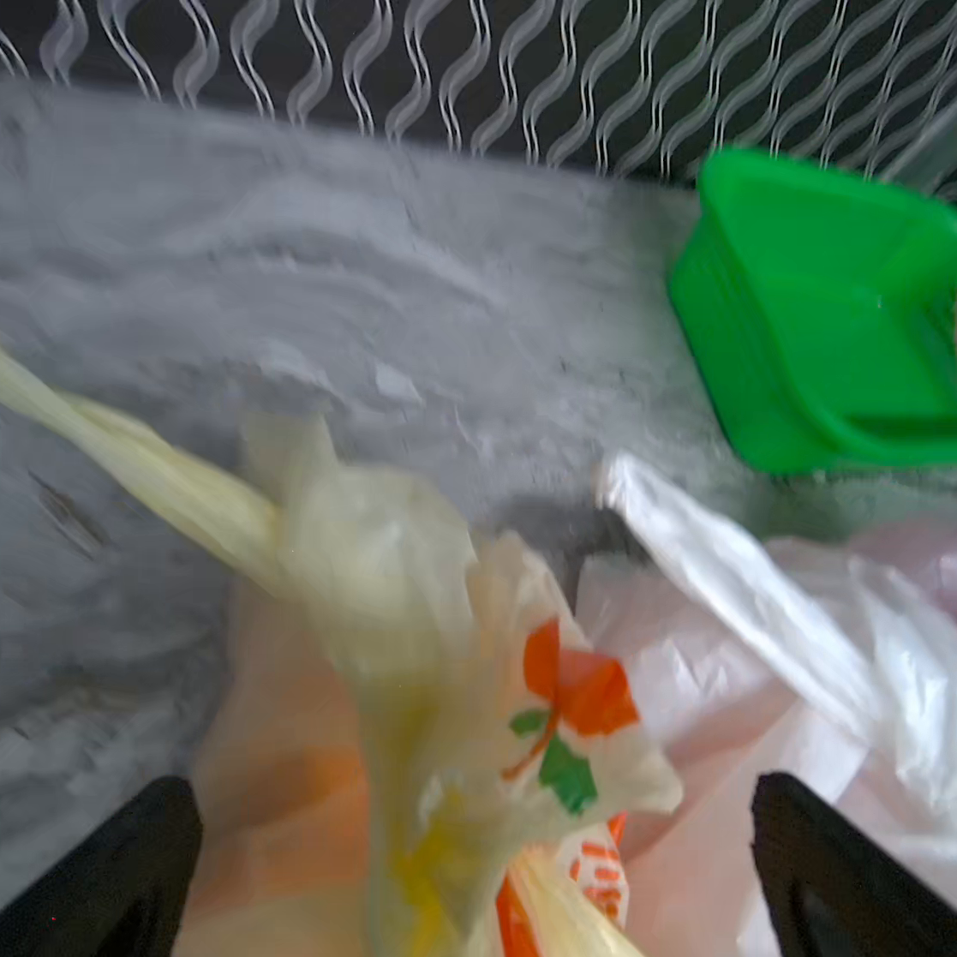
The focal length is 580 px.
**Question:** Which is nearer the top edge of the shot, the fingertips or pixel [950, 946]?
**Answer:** the fingertips

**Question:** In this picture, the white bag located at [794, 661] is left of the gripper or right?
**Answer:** right

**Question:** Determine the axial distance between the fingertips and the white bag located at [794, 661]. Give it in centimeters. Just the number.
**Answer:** 9.2

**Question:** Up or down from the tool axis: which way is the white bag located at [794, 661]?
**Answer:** down

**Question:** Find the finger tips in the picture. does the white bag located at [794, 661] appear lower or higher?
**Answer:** higher

